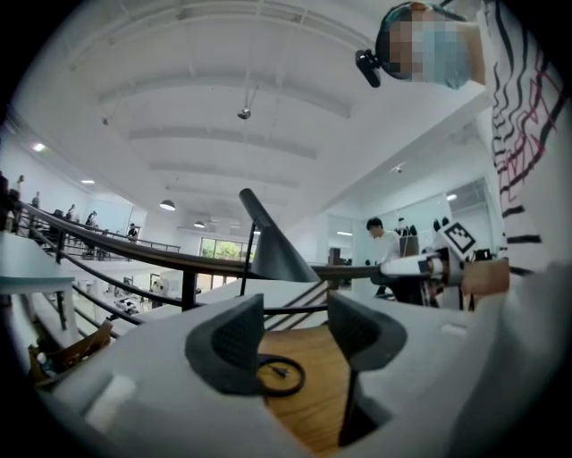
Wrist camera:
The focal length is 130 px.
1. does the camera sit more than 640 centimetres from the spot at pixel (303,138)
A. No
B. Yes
A
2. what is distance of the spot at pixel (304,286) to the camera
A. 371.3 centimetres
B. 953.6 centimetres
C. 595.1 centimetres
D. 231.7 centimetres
D
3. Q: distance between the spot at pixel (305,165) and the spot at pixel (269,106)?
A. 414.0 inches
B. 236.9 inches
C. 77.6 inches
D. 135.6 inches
C
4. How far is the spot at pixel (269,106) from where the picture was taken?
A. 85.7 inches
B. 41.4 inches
A
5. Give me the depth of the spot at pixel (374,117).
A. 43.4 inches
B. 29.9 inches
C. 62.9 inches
C
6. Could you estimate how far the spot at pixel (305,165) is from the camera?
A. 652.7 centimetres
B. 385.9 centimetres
B
